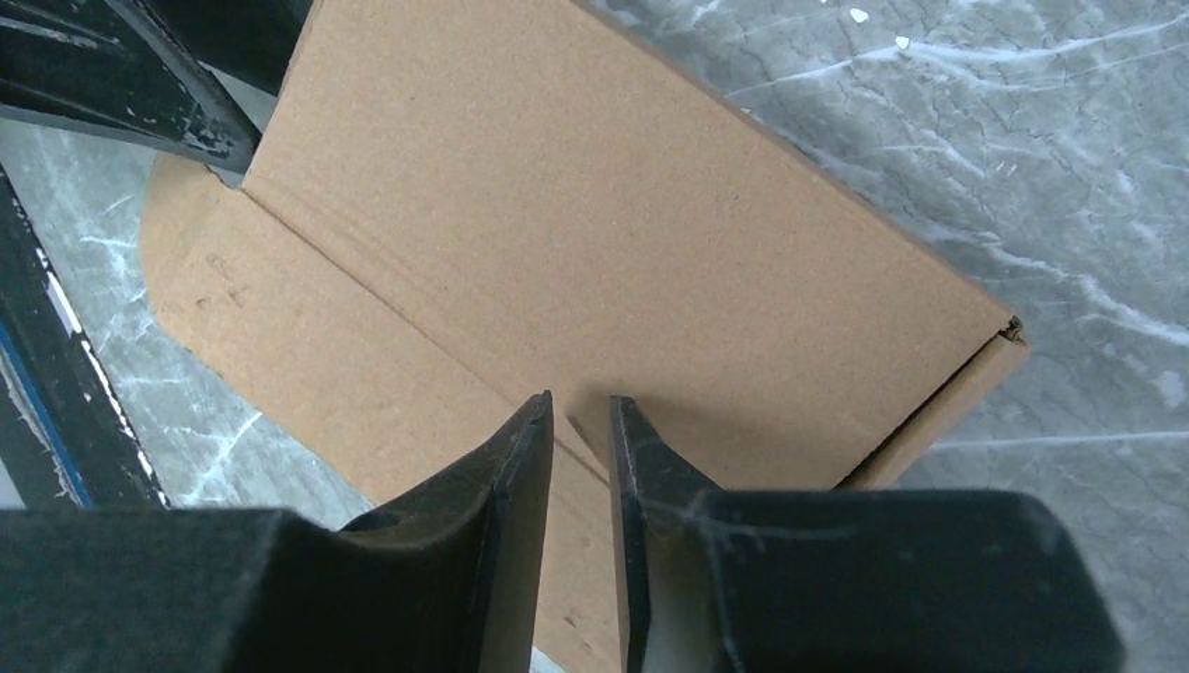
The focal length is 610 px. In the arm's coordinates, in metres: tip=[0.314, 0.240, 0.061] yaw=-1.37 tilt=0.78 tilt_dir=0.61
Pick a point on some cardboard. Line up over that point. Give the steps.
Cardboard: at (513, 225)
Going straight down, the gripper lands at: (586, 406)
Error right in the picture ~ -0.017 m
Error up in the picture ~ 0.044 m
Picture right, in the arm's axes = (cos(yaw), sin(yaw)) = (cos(-1.37), sin(-1.37)) = (0.199, -0.980)
Picture up, in the arm's axes = (-sin(yaw), cos(yaw)) = (0.980, 0.199)
Move = error right * picture right + error up * picture up = -0.017 * (0.199, -0.980) + 0.044 * (0.980, 0.199) = (0.040, 0.025) m
New position = tip + move = (0.314, 0.240) + (0.040, 0.025) = (0.354, 0.265) m
Length of the move = sqrt(0.040**2 + 0.025**2) = 0.047 m
Already lined up (within 0.02 m)? 0.047 >= 0.02, so no
